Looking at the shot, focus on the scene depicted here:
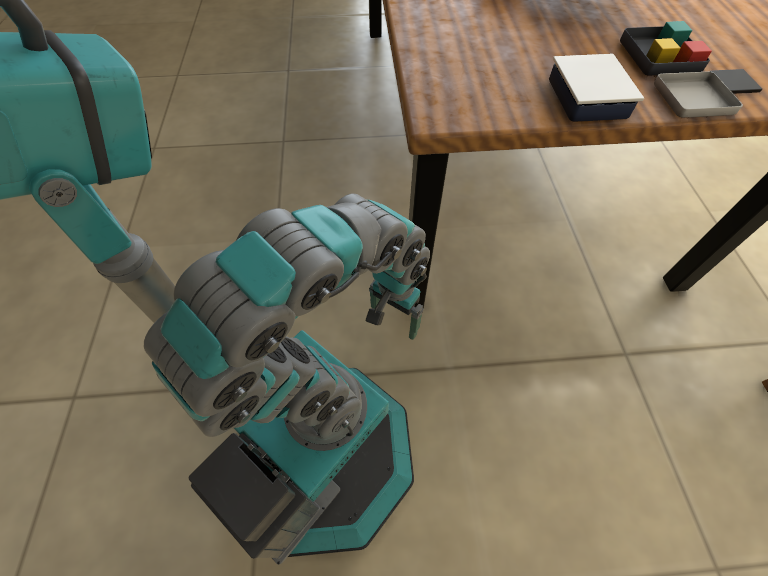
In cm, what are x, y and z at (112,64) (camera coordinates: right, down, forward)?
(-21.8, -18.0, 33.6)

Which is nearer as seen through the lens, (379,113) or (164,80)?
(379,113)

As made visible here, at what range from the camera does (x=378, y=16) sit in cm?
240.5

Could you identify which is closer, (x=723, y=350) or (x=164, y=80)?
(x=723, y=350)

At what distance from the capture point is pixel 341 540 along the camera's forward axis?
3.274ft

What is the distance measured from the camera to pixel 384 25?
258.8cm

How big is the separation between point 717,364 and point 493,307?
29.36 inches

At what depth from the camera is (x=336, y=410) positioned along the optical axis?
0.75m

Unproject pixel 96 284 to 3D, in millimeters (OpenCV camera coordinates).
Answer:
(-1069, -13, 1555)

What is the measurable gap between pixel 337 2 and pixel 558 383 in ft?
8.97

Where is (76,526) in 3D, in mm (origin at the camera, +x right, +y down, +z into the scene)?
(-833, 646, 1133)

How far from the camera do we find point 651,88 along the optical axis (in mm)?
932

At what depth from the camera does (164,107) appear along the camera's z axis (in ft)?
7.01

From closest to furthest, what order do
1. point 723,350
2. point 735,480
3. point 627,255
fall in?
1. point 735,480
2. point 723,350
3. point 627,255

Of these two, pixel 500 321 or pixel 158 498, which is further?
pixel 500 321

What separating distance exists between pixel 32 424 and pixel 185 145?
1.30 metres

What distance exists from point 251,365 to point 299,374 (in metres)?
0.19

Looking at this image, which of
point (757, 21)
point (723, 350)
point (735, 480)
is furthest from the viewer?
point (723, 350)

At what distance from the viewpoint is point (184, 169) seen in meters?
1.89

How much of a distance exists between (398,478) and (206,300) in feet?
2.77

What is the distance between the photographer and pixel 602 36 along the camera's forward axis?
105.3cm

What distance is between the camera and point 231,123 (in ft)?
6.78

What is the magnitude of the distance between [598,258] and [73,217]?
167.5 cm
